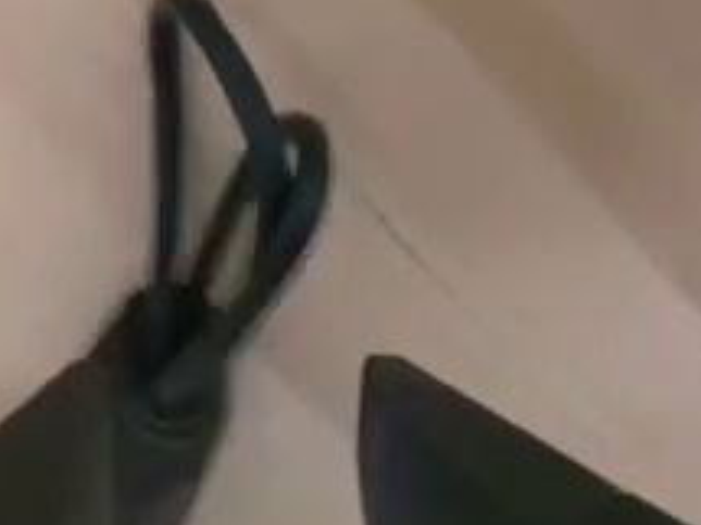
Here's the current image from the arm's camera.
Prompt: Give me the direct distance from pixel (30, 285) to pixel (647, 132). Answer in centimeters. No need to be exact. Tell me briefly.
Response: Measured in 3D, the distance from pixel (30, 285) to pixel (647, 132) is 8cm.

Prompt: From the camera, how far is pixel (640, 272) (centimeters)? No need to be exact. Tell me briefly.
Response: Pixel (640, 272) lies at roughly 14cm from the camera.

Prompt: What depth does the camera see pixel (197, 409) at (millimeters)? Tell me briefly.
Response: Pixel (197, 409) has a depth from the camera of 142mm.

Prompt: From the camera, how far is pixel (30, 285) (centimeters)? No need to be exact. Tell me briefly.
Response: In this image, the depth of pixel (30, 285) is roughly 14cm.

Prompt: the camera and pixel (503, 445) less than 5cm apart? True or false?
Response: False.

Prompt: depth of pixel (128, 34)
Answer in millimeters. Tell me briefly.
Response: Pixel (128, 34) has a depth from the camera of 128mm.

